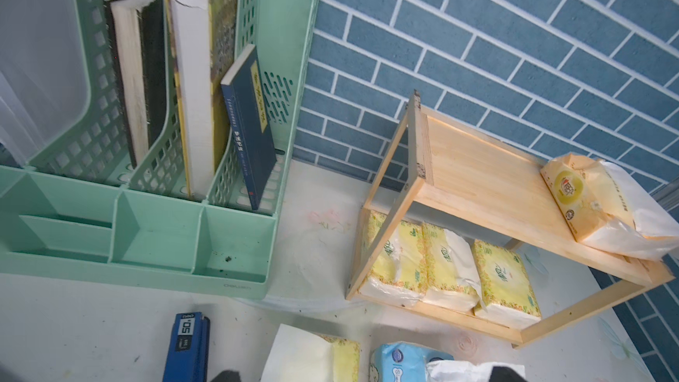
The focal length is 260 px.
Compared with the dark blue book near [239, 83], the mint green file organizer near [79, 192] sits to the left in the photo.
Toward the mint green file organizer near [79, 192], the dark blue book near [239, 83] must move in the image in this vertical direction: down.
